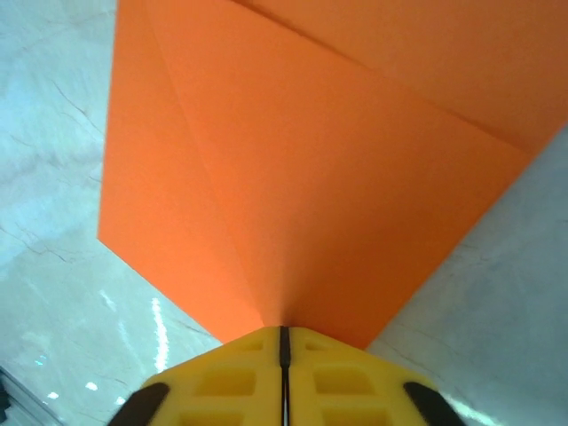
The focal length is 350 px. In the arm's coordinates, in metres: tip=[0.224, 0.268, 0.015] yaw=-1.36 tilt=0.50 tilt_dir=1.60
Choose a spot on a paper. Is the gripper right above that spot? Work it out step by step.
Paper: pixel (302, 177)
Where the gripper would land: (285, 345)
Gap right in the picture: about 0.005 m
Gap up in the picture: about 0.047 m
Picture right, in the arm's axes = (cos(yaw), sin(yaw)) = (cos(-1.36), sin(-1.36)) = (0.209, -0.978)
Picture up, in the arm's axes = (-sin(yaw), cos(yaw)) = (0.978, 0.209)
Move = gap right * picture right + gap up * picture up = 0.005 * (0.209, -0.978) + 0.047 * (0.978, 0.209) = (0.047, 0.005) m
Target = tip + move = (0.224, 0.268) + (0.047, 0.005) = (0.271, 0.273) m
Length of the move = sqrt(0.047^2 + 0.005^2) = 0.047 m
Lined up (within 0.02 m)? 0.047 >= 0.02, so no
